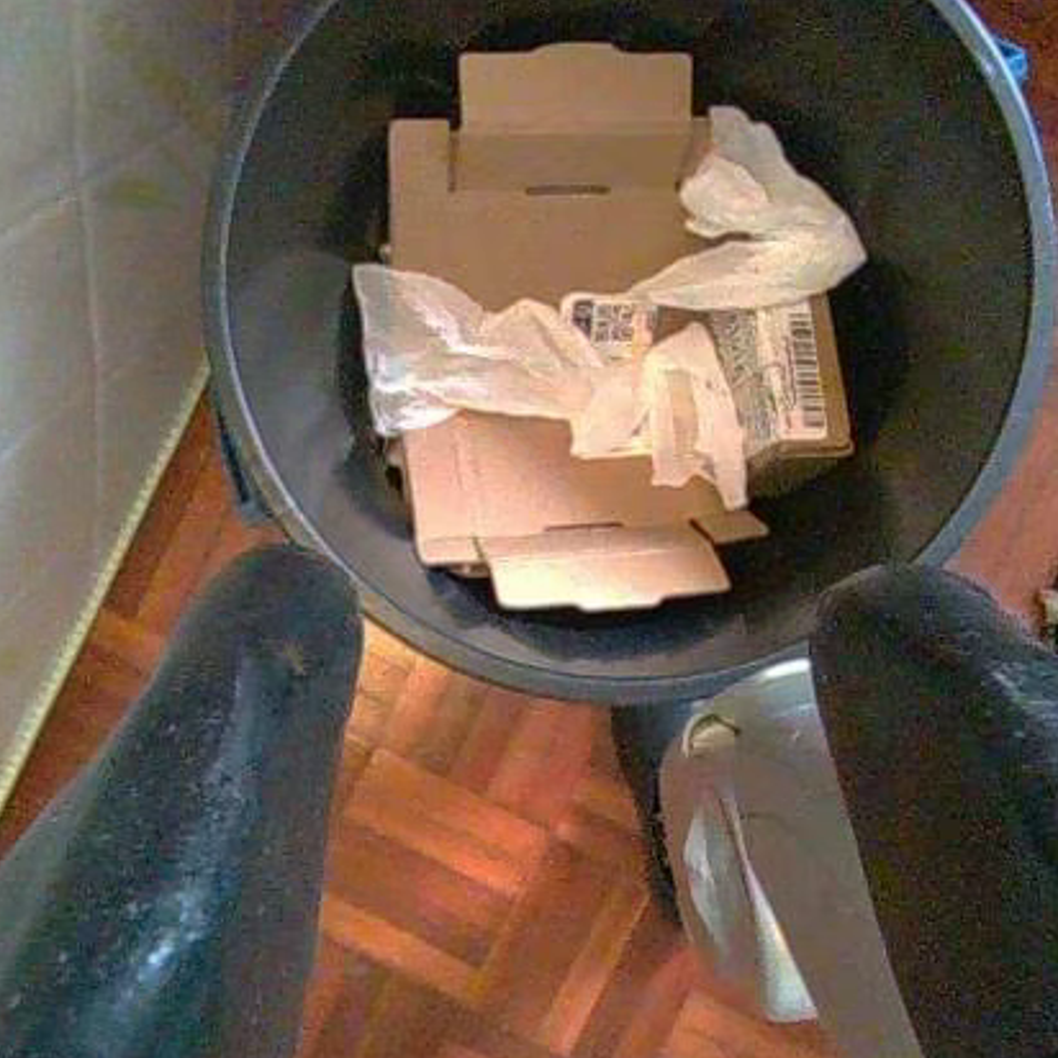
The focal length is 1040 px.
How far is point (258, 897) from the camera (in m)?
0.065
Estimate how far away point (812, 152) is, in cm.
45.5
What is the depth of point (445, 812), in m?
0.660
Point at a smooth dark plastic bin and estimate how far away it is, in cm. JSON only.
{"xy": [263, 168], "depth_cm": 37.9}
